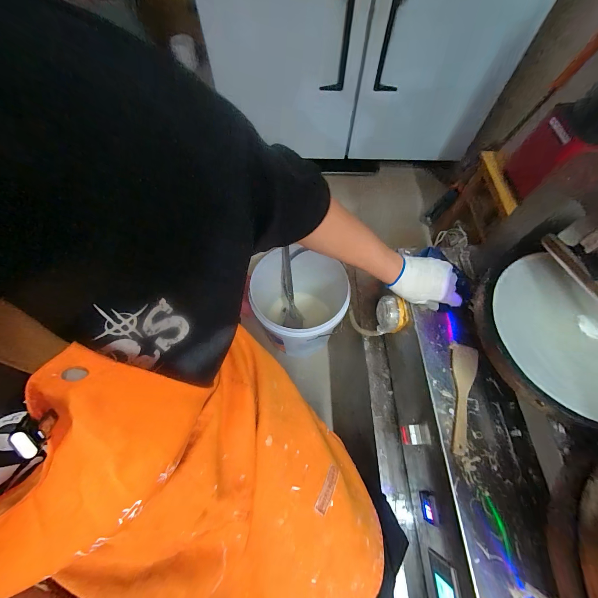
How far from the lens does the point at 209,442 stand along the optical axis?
1.190 feet

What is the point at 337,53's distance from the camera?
1.024 meters

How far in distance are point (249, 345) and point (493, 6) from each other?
1.344 m

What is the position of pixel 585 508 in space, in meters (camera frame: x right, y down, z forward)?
(0.336, 0.245, 0.326)

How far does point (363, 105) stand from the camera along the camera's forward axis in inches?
49.21

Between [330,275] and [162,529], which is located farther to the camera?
[330,275]

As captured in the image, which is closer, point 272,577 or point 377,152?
point 272,577

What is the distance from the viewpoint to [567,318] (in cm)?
43.3

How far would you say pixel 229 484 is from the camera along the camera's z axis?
0.377 m

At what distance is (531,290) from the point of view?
44.7cm

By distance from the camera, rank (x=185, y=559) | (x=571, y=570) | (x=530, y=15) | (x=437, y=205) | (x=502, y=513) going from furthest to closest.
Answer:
(x=437, y=205)
(x=530, y=15)
(x=502, y=513)
(x=185, y=559)
(x=571, y=570)

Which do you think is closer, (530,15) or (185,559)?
(185,559)

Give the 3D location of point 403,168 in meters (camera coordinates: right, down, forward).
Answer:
(0.552, -0.690, 1.471)

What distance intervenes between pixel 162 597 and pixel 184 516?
0.420 ft

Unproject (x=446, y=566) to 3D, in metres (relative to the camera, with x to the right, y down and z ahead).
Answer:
(0.256, 0.465, 0.483)

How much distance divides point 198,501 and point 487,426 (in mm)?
500

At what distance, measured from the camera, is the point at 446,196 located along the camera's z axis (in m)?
1.383

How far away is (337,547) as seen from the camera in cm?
40.1

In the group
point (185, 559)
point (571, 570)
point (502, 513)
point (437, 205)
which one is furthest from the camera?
point (437, 205)

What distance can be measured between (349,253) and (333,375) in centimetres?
70.5

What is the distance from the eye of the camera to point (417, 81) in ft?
3.921

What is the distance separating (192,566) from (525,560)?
0.496 metres

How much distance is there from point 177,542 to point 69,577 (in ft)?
0.442
